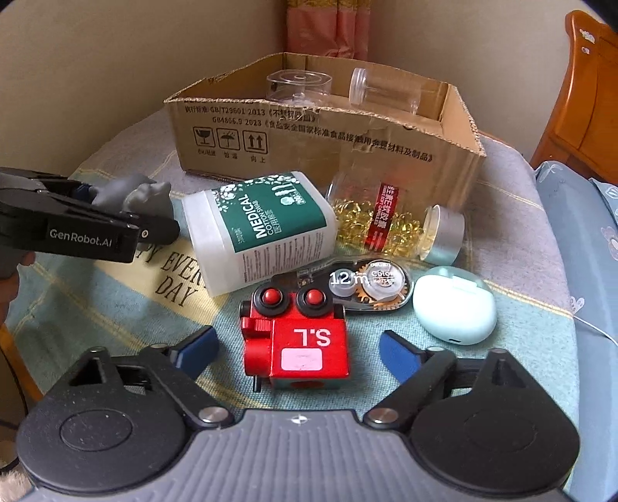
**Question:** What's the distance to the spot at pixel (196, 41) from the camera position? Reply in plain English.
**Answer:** The spot at pixel (196, 41) has a depth from the camera of 41.4 cm.

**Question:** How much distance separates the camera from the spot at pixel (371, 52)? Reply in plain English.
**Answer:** Seen from the camera, the spot at pixel (371, 52) lies at a depth of 81.4 cm.

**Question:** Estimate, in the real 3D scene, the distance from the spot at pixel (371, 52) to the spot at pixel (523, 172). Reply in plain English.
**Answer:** Going straight from the spot at pixel (371, 52) to the spot at pixel (523, 172) covers 82.8 cm.

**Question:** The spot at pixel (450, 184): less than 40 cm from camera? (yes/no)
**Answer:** Yes.

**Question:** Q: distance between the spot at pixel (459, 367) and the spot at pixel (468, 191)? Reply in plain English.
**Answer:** The distance separating the spot at pixel (459, 367) and the spot at pixel (468, 191) is roughly 13.9 cm.

